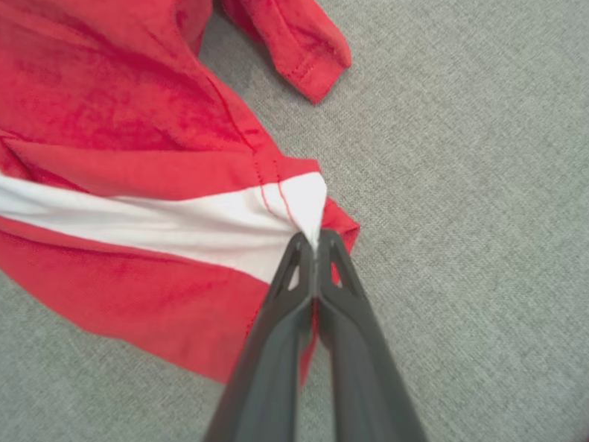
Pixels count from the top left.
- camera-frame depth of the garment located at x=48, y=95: 11.5 cm.
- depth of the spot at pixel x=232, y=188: 11.3 cm.
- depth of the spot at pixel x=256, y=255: 11.8 cm.
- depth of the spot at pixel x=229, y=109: 12.1 cm.
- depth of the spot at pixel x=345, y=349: 6.7 cm.
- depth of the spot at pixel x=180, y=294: 12.2 cm.
